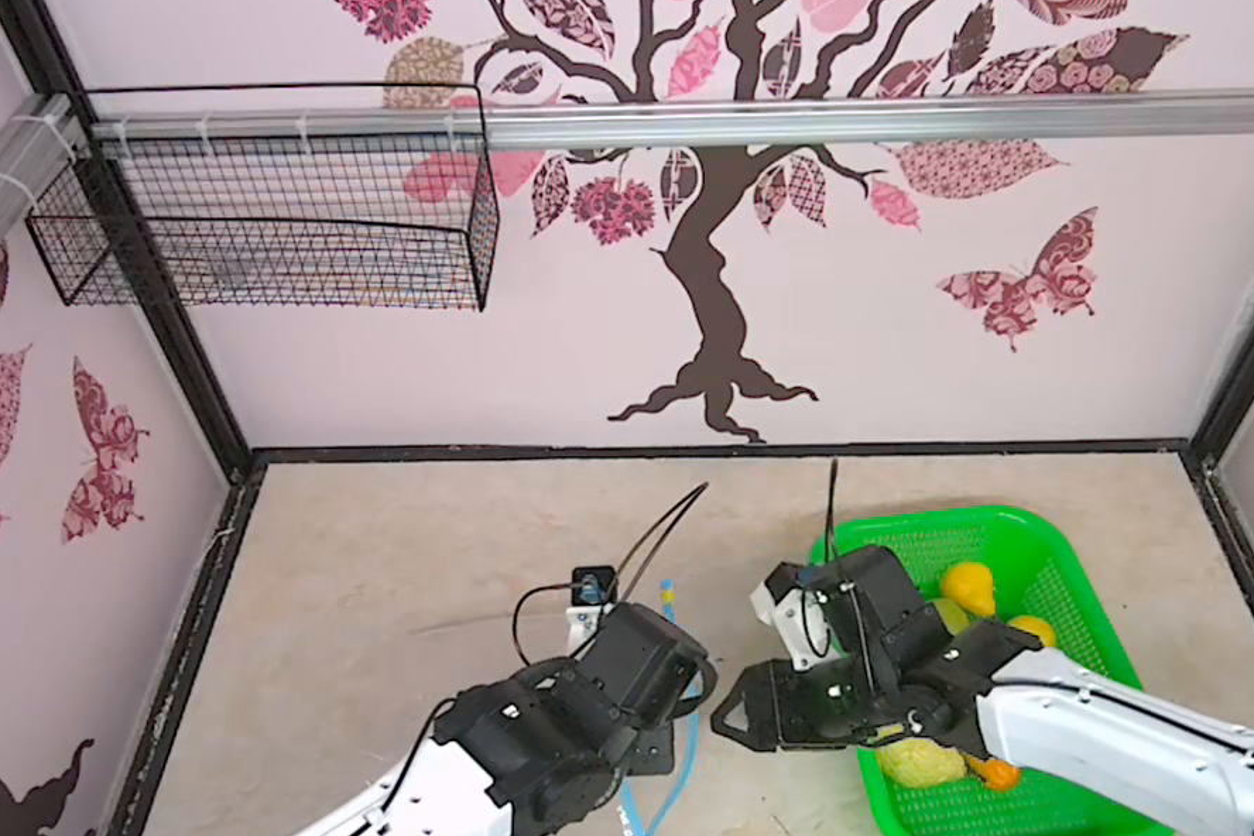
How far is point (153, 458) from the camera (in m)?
1.094
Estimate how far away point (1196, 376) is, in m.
1.226
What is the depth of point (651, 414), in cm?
124.1
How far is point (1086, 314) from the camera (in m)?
1.159
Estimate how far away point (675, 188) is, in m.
1.030
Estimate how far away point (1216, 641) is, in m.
1.067
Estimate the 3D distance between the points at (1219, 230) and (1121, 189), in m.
0.138
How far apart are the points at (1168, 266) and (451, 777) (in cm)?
97.5
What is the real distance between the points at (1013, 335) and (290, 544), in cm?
86.1
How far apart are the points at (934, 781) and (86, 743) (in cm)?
80.2
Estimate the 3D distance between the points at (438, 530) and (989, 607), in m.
0.612
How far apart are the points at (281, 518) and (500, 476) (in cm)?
25.8
